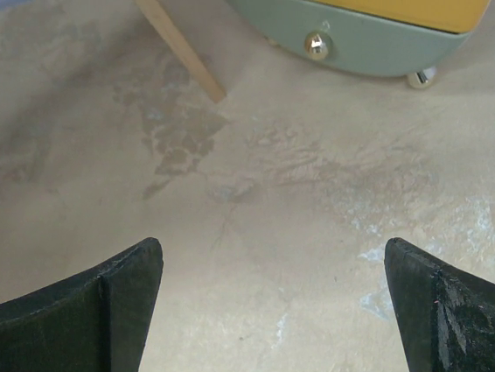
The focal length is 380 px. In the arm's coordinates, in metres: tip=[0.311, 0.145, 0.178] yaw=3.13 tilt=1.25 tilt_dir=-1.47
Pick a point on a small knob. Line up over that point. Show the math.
Small knob: at (317, 44)
Where the gripper would land: (341, 294)
Offset right in the picture ≈ 0.002 m
Offset up in the picture ≈ 0.191 m
Picture right, in the arm's axes = (cos(yaw), sin(yaw)) = (cos(3.13), sin(3.13)) = (-1.000, 0.012)
Picture up, in the arm's axes = (-sin(yaw), cos(yaw)) = (-0.012, -1.000)
Move = offset right × picture right + offset up × picture up = 0.002 × (-1.000, 0.012) + 0.191 × (-0.012, -1.000) = (-0.004, -0.191) m
Target = tip + move = (0.311, 0.145) + (-0.004, -0.191) = (0.307, -0.046) m
Distance to move = √((-0.004)² + (-0.191)²) = 0.191 m
Lined up already (within 0.02 m)? 0.191 ≥ 0.02, so no
